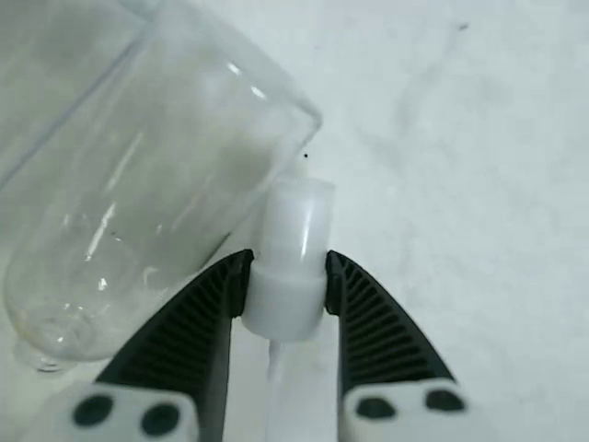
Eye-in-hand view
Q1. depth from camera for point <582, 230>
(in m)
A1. 0.131 m from the camera.

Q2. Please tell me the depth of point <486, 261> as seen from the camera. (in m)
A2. The depth is 0.137 m.

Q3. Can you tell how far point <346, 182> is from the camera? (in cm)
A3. Roughly 12.8 cm from the viewpoint.

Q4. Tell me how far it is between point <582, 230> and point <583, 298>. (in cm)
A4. Around 2.6 cm.

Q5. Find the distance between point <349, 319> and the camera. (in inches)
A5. Looks like 4.1 in.

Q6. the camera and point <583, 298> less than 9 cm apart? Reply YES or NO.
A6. NO.

